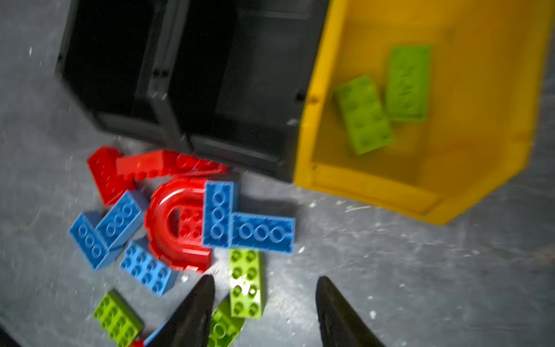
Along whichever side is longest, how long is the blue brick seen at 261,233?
roughly 63 millimetres
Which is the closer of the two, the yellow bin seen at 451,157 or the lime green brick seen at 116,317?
the yellow bin
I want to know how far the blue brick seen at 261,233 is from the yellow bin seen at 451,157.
roughly 167 millimetres
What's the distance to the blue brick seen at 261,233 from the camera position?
roughly 195 millimetres
